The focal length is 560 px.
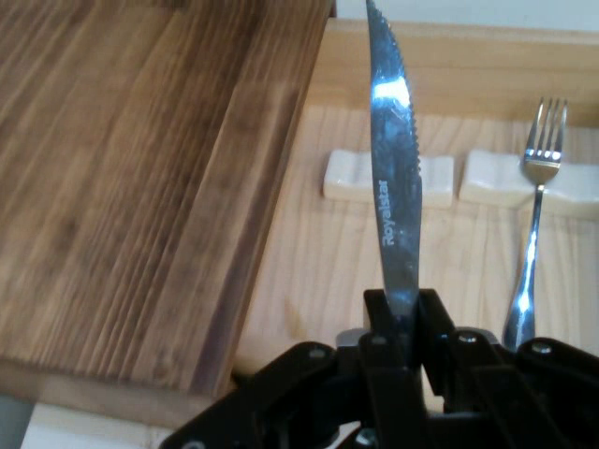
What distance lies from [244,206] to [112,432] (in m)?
0.207

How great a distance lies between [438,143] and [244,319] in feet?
0.876

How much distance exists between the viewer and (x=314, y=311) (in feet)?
1.435

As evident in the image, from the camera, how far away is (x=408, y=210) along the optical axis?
6.88 inches

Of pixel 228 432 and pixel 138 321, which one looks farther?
pixel 138 321

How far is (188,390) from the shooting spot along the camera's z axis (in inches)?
11.94

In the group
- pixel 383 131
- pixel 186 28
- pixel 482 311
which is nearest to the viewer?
pixel 383 131

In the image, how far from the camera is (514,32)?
44.1cm

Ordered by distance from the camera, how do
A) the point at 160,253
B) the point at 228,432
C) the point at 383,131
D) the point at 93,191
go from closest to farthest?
the point at 228,432 < the point at 383,131 < the point at 160,253 < the point at 93,191

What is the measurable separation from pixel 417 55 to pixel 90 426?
0.388m

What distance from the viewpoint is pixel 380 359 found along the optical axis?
127 millimetres

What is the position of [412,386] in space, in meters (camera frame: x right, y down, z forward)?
(0.022, 0.031, 0.110)

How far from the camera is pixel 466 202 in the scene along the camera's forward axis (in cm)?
46.8

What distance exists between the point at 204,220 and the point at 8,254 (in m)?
0.124

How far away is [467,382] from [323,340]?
313 millimetres

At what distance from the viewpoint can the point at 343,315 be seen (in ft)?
1.421

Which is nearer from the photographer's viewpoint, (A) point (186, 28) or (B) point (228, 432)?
(B) point (228, 432)

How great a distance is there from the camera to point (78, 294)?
339 mm

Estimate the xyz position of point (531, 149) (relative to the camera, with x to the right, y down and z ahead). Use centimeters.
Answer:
(18.4, -6.0, 45.4)

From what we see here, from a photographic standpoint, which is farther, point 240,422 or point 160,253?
point 160,253

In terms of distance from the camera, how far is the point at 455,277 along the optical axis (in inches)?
17.20

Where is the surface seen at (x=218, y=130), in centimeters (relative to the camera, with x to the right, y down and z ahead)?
(-5.7, -6.5, 39.5)

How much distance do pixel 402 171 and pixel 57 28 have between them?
15.94 inches
